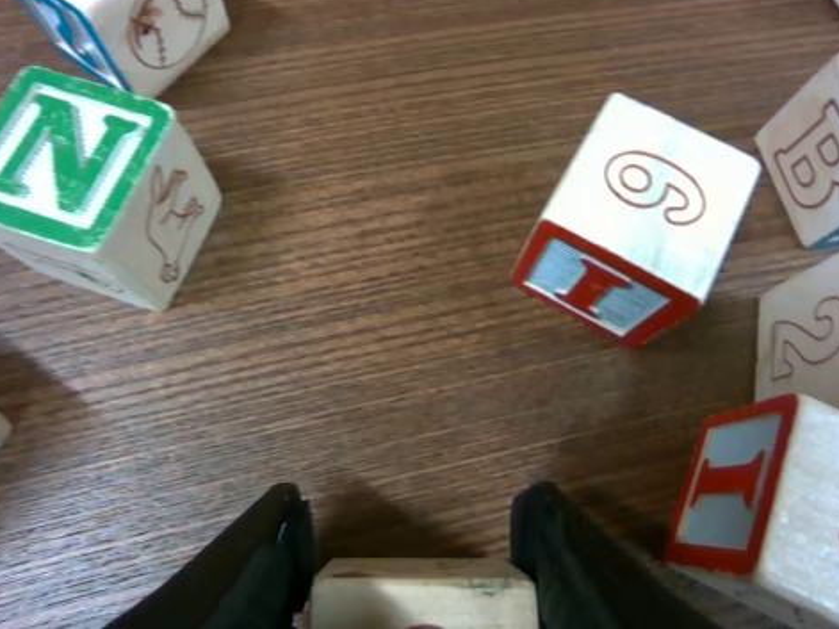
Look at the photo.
**I'd like to know the width of the pale wooden cube at [635, 230]. Answer in cm. No need to be exact.**
3 cm

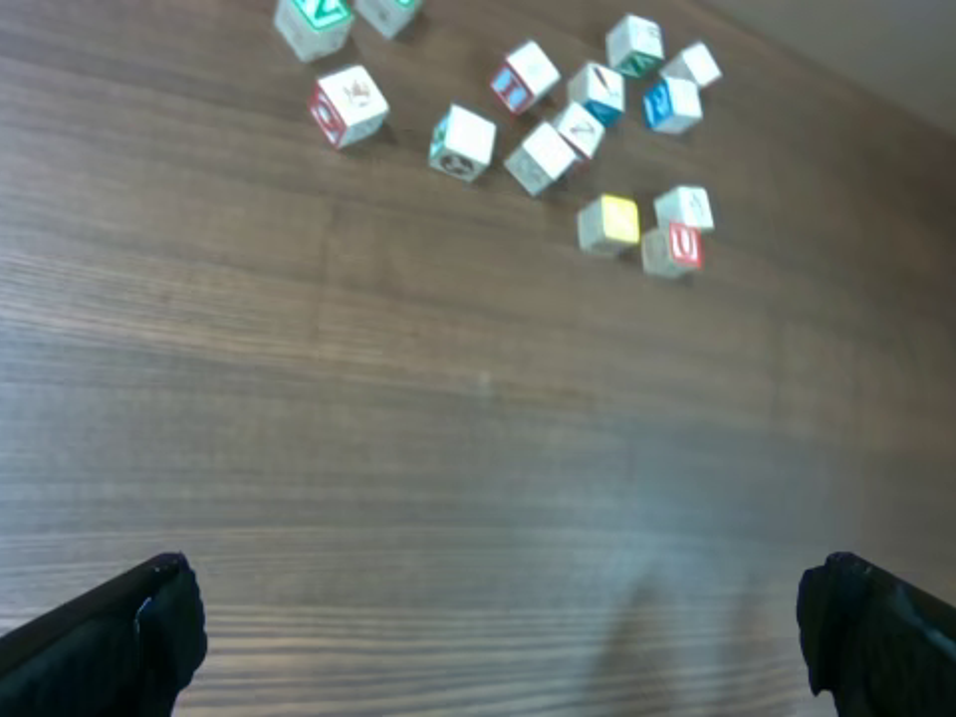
**I'd like to know the width of the yellowish cube at [610, 232]. Answer in cm. No need to be exact.**
4 cm

